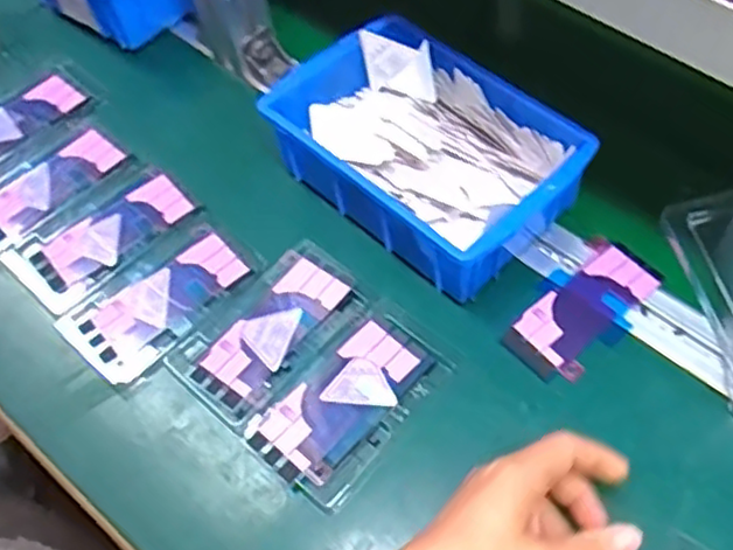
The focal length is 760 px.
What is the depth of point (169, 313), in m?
0.51
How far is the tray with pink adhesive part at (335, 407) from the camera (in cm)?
47.0
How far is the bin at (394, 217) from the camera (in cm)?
53.6
